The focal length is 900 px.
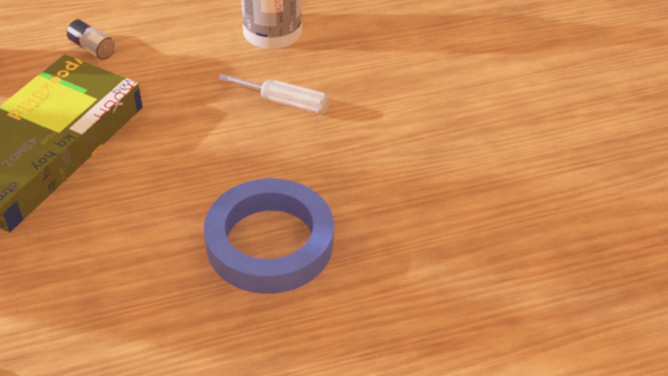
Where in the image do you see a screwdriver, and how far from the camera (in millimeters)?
(286,94), 902 millimeters

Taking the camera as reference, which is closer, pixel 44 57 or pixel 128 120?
pixel 128 120

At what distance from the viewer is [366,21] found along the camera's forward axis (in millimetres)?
1021

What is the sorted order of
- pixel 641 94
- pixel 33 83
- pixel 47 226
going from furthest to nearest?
pixel 641 94
pixel 33 83
pixel 47 226

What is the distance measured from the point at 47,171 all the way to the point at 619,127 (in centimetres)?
55.5

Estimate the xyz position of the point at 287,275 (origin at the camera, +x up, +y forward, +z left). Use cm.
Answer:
(-7.2, 74.0, 3.8)

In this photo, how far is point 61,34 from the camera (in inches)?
39.15

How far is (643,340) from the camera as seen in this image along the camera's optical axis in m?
0.73

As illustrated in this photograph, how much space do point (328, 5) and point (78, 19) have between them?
279 mm

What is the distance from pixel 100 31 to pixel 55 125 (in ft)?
0.52

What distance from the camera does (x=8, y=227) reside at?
79.0 cm

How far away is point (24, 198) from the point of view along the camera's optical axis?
794 mm

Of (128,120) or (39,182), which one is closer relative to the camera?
(39,182)

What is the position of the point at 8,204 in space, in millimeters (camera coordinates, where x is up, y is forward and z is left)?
(-14, 777, 280)

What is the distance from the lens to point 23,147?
32.33 inches

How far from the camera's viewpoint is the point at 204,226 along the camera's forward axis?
0.77 meters

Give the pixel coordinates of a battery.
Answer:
(91, 39)

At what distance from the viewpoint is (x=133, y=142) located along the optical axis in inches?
34.54

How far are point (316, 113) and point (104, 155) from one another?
211 mm
